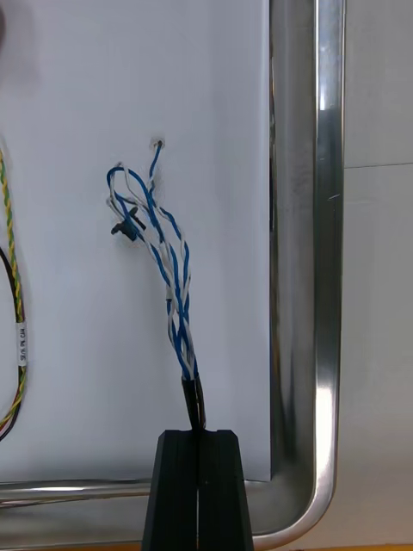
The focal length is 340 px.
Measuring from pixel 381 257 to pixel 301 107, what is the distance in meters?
0.084

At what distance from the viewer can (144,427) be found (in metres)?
0.186

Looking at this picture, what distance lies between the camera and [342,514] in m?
0.202

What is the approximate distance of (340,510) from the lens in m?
0.202

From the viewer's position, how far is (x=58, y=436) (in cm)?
18.7

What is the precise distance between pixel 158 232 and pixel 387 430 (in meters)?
0.169

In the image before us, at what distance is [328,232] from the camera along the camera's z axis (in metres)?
0.134

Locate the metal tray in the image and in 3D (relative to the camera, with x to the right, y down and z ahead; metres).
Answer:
(300, 259), at (0.044, -0.007, 0.146)

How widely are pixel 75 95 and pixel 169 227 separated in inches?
2.81

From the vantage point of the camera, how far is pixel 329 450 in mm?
155

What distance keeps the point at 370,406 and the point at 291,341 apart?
2.72 inches

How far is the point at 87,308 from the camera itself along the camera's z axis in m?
0.171

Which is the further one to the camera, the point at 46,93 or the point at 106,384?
the point at 106,384

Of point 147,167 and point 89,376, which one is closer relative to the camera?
point 147,167

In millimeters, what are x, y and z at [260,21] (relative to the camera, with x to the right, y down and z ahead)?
(26, -109, 144)

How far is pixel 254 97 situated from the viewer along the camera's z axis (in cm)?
15.1

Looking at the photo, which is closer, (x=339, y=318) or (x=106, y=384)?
(x=339, y=318)

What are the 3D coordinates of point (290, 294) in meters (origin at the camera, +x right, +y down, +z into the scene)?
(0.043, 0.009, 0.159)
